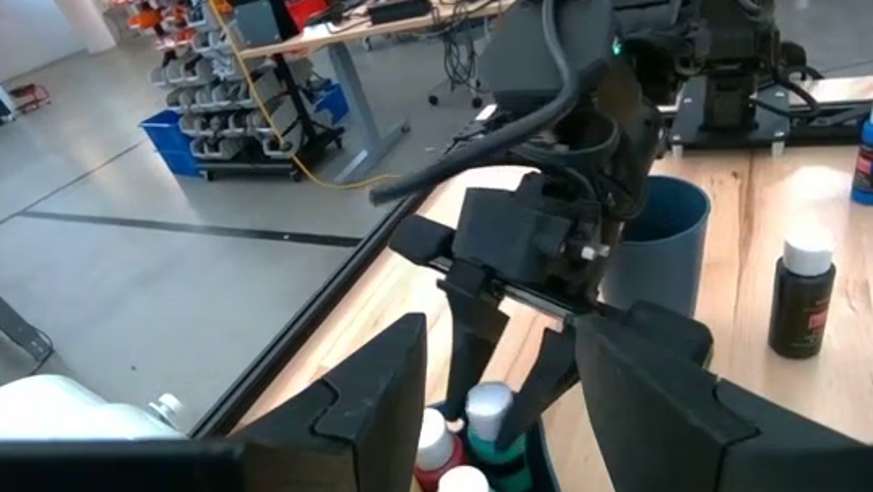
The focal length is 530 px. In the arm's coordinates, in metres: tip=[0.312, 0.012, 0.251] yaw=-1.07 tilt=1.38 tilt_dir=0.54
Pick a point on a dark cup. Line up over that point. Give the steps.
Dark cup: at (656, 246)
Where the gripper would land: below the image
Gap right in the image: about 0.094 m
Gap up in the image: about 0.210 m
Image right, in the arm's axes = (cos(yaw), sin(yaw)) = (cos(-1.07), sin(-1.07)) = (0.480, -0.877)
Image up, in the arm's axes = (-sin(yaw), cos(yaw)) = (0.877, 0.480)
Move = gap right * image right + gap up * image up = 0.094 * (0.480, -0.877) + 0.210 * (0.877, 0.480) = (0.229, 0.018) m
Goal = tip + move = (0.312, 0.012) + (0.229, 0.018) = (0.541, 0.030) m
Length of the move = sqrt(0.229^2 + 0.018^2) = 0.230 m
Already lined up (within 0.02 m)? 0.230 >= 0.02, so no
